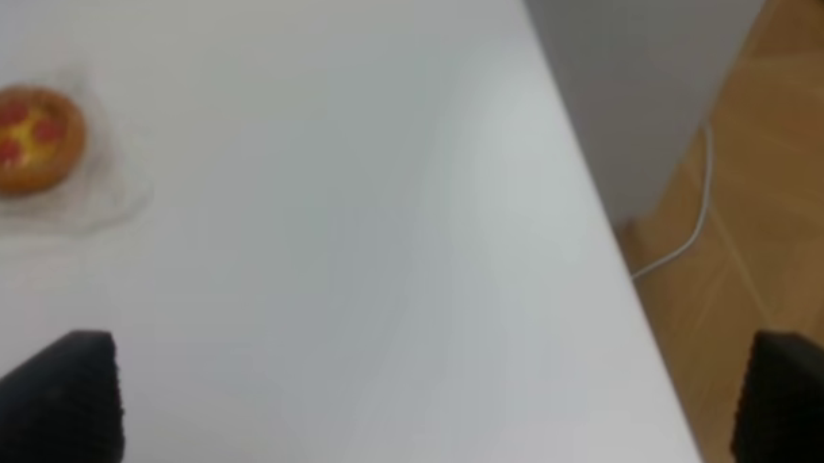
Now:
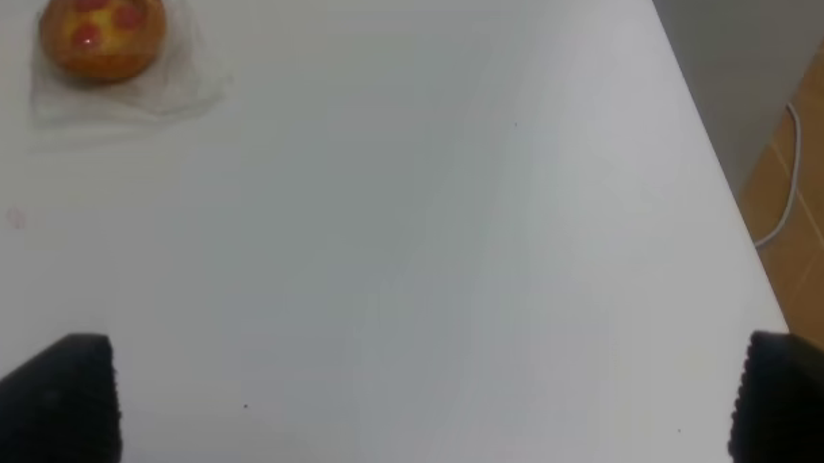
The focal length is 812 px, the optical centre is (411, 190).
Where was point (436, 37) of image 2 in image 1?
[354, 132]
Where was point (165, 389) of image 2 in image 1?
out of view
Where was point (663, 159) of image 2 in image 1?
[566, 253]
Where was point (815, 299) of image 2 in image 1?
[727, 308]
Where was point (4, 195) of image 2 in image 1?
out of view
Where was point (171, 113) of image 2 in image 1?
[95, 222]
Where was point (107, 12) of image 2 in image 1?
[27, 126]
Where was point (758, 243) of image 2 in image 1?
[674, 255]
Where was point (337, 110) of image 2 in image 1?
[260, 213]
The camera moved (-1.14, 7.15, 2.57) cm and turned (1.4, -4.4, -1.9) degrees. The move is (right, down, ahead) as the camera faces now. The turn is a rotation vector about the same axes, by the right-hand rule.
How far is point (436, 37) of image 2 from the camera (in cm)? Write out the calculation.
Match in image 1: (354, 132)
Lens distortion: small
Corrected for the turn = (354, 132) rotated by (-1.4, 4.4, 1.9) degrees = (418, 151)
Shift in y = 151 - 37 = 114 px
Pixels from centre = 151 - 190 = -39 px
Depth = (focal length * move down - pixels from centre * move ahead) / shift = (812 * 7.15 - (-39) * 2.57) / 114 = (5805.8 - (-100.23)) / 114 = 5906.03 / 114 = 51.8 cm
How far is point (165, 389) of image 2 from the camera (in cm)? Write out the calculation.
Match in image 1: out of view, so can't triangulate
Estimated depth ≈ 38.5 cm
